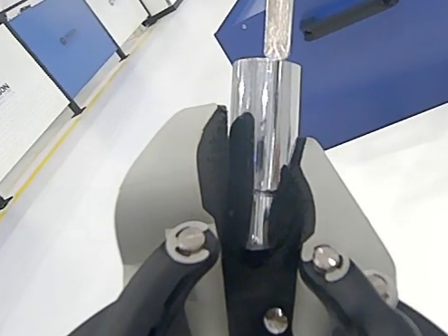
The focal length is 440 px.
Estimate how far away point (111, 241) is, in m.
2.068
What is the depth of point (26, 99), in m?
3.976
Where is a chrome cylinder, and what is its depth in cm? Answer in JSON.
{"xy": [266, 88], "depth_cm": 11.7}
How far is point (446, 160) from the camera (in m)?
0.531
